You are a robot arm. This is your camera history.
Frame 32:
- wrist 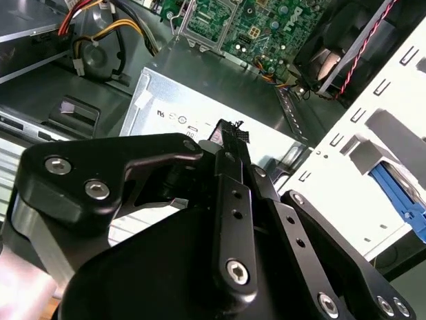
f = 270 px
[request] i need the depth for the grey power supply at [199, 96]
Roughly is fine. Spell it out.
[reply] Twenty centimetres.
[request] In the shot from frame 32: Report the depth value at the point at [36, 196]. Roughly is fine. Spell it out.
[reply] Seven centimetres.
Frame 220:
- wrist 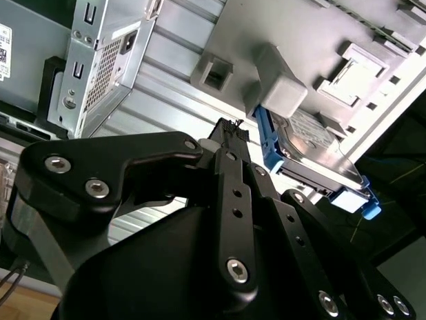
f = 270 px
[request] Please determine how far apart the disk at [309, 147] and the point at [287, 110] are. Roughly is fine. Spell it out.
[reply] Six centimetres.
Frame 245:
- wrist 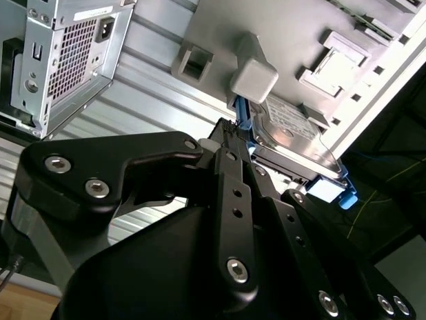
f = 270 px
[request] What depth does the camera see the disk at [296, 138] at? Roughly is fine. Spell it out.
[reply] Twenty-six centimetres.
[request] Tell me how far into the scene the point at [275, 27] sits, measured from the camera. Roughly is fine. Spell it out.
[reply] Thirty-one centimetres.
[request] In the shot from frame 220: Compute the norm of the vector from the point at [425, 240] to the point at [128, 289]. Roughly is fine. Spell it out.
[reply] One hundred ninety centimetres.
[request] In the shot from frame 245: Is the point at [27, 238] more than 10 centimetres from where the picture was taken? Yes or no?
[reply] No.
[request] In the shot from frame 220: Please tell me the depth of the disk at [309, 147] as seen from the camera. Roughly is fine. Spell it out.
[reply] Twenty-six centimetres.
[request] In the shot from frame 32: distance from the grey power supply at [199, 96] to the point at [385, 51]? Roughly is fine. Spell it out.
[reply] Twelve centimetres.
